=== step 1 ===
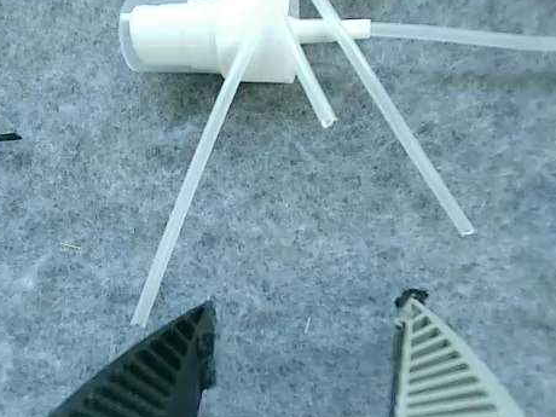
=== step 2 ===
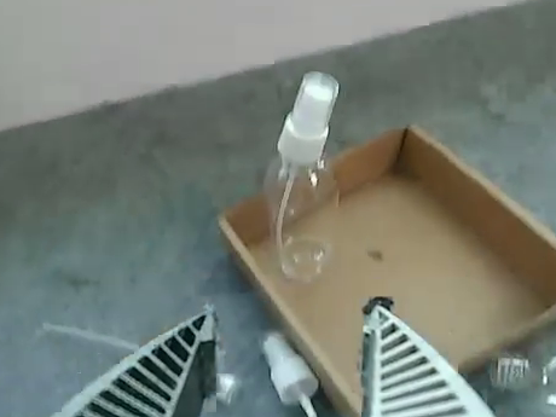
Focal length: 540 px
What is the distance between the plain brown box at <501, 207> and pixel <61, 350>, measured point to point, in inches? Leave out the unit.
11.3

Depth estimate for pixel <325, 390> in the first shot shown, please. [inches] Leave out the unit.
5.1

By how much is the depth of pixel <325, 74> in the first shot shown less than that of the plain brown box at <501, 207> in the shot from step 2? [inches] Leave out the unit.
8.0

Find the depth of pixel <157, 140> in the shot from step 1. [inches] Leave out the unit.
5.6

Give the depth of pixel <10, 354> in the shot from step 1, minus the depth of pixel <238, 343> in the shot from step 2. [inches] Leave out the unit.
-7.4

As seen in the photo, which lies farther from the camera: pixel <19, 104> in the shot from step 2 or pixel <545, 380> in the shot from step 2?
pixel <19, 104> in the shot from step 2

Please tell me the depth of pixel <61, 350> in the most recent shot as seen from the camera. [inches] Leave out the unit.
13.2

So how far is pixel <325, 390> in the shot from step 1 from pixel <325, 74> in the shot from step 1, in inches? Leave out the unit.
3.0

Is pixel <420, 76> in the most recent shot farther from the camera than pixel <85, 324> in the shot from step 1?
yep

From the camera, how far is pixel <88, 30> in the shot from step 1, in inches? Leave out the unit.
5.9

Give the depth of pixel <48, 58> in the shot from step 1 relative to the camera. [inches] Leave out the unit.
5.9

